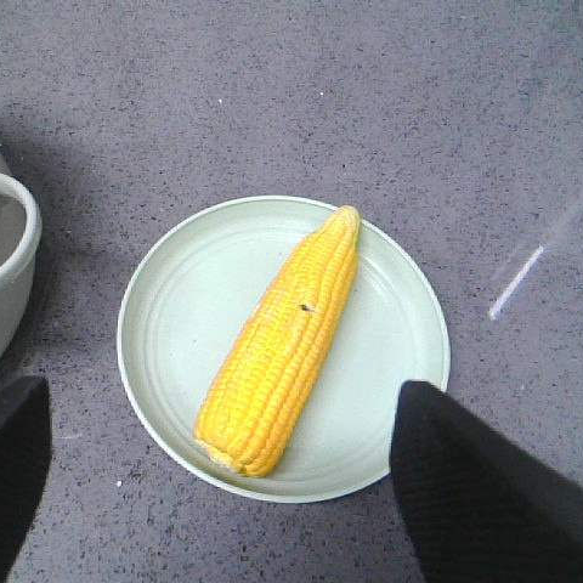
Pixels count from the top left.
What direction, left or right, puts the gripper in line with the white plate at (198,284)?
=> left
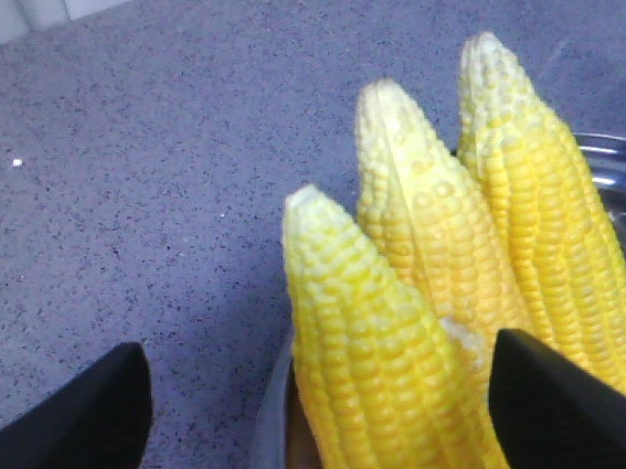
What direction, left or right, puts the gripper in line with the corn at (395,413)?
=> right
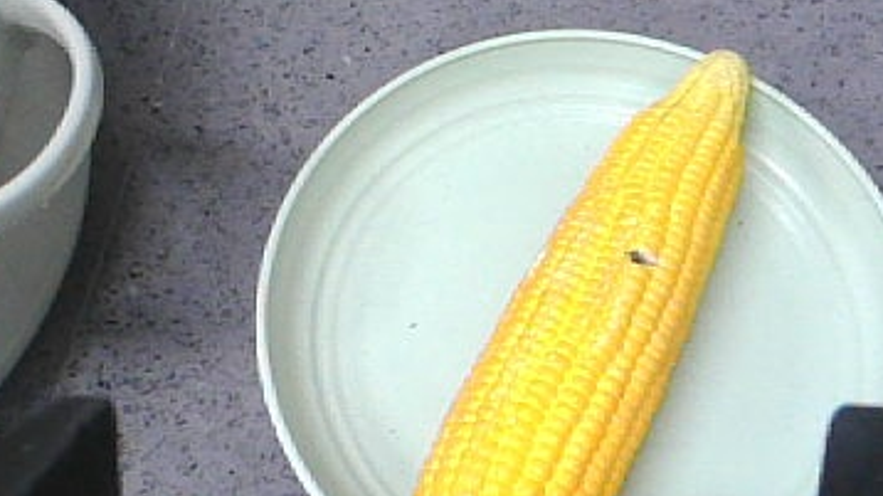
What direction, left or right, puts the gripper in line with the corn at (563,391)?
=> right
